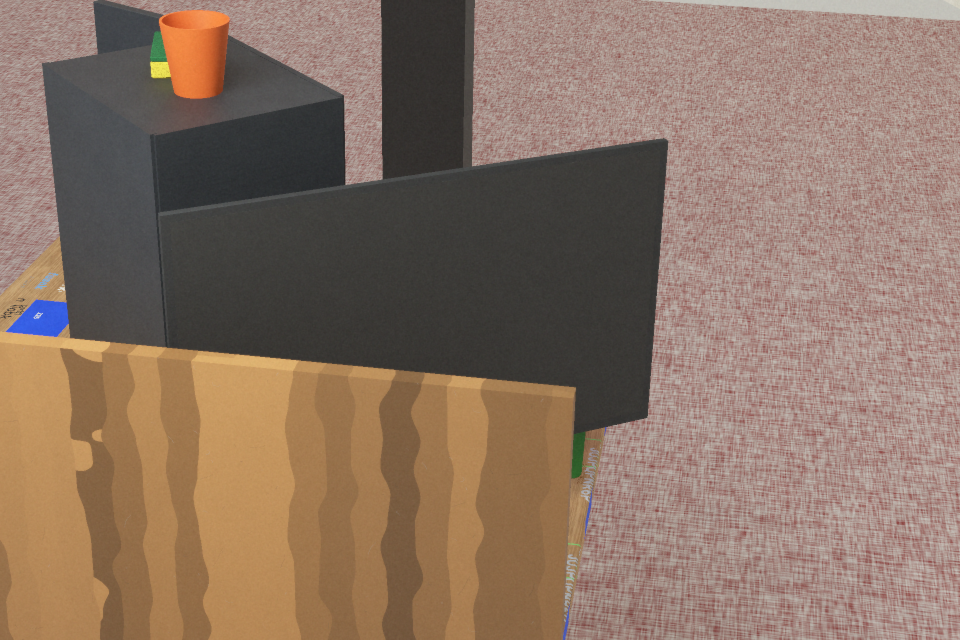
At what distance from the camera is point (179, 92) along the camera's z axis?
1.78m

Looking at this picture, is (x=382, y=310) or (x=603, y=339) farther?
(x=603, y=339)

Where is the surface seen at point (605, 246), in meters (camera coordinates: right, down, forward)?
(0.136, -0.080, 1.782)

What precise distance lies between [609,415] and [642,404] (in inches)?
1.72

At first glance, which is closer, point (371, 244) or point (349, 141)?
point (371, 244)

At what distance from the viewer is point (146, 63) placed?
1880 mm

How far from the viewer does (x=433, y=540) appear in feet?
4.96

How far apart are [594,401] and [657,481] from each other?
56.31 inches

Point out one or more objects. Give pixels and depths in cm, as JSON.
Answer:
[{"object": "cup", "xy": [196, 51], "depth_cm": 174.3}]

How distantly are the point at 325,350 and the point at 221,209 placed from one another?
200 millimetres

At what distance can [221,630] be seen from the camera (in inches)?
63.03

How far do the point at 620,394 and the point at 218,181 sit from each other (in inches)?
20.30

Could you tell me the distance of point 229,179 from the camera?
5.713 ft

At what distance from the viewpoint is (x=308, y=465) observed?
149.9cm

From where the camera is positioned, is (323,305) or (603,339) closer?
(323,305)

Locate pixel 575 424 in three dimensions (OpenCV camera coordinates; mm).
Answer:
(109, 119, 1870)

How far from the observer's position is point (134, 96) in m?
1.78

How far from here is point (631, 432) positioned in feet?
11.26
